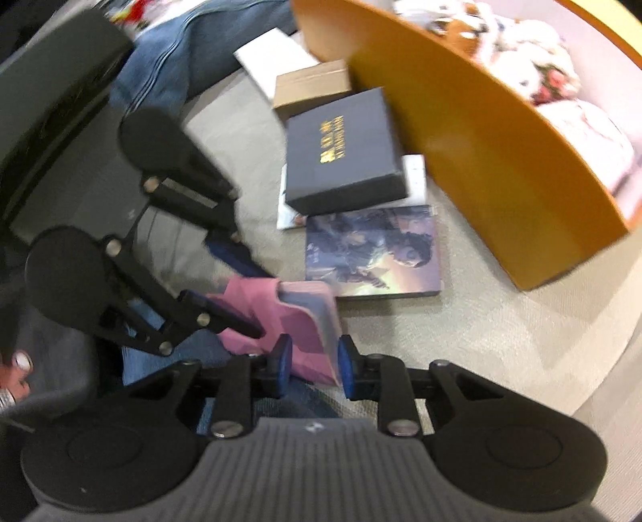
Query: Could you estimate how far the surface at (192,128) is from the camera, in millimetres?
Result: 289 mm
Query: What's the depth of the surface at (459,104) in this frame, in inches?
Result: 4.7 in
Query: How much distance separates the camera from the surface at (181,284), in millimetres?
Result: 253 mm
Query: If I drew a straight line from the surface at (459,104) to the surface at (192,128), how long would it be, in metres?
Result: 0.285 m
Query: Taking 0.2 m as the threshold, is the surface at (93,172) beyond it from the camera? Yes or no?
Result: No
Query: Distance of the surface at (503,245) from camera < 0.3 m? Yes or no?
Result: Yes
